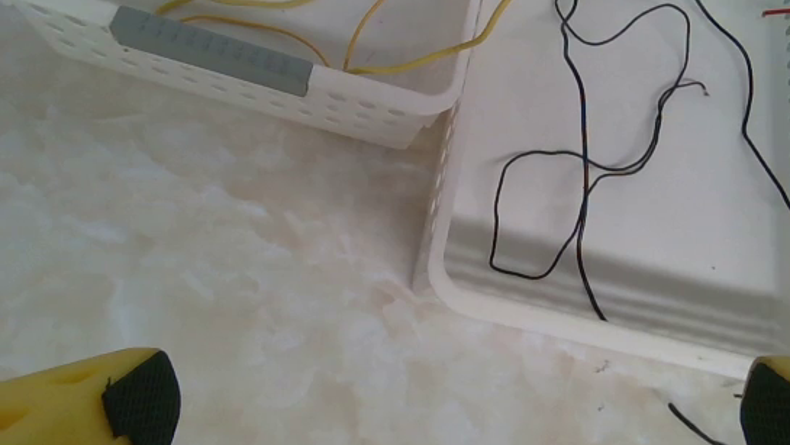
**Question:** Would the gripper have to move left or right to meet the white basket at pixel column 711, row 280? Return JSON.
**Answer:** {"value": "right"}

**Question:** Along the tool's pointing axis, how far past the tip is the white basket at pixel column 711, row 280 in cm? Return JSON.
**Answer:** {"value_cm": 22.1}

